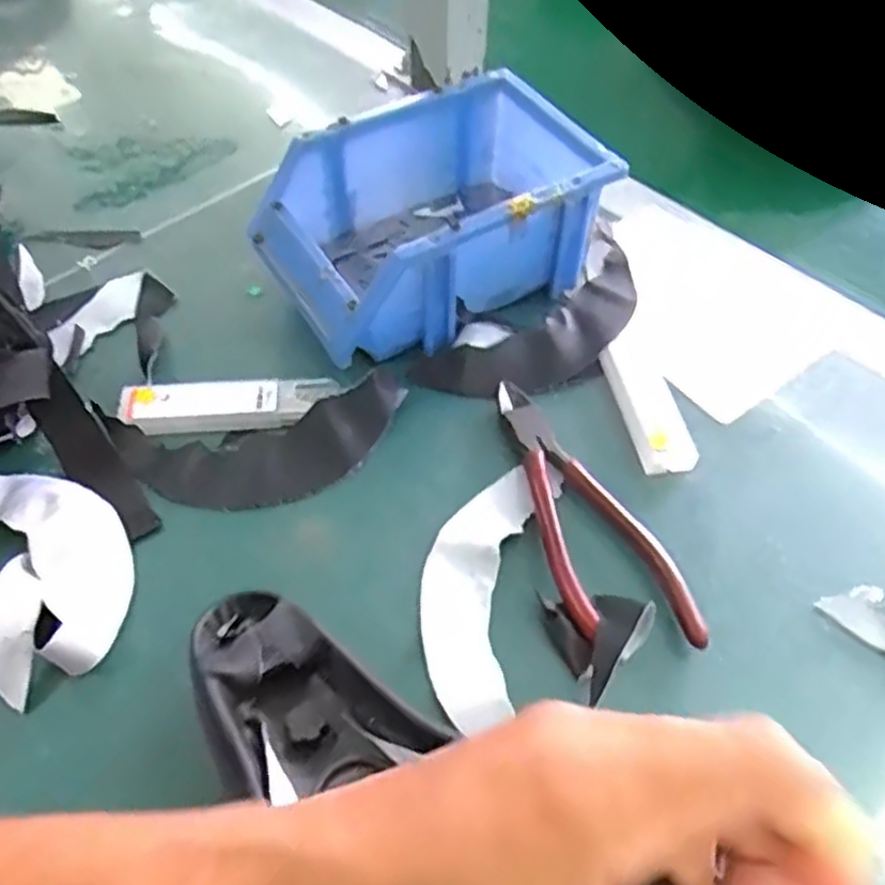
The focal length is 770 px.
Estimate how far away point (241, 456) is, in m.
0.379
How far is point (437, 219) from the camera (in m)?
0.394
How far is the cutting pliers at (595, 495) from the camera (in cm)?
36.6
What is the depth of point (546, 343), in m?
0.426
